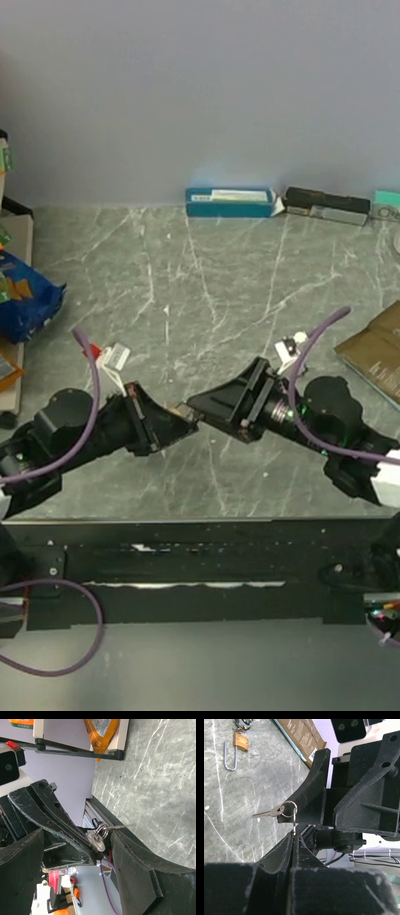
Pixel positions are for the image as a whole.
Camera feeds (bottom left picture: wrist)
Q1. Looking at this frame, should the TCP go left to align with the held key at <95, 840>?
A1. No

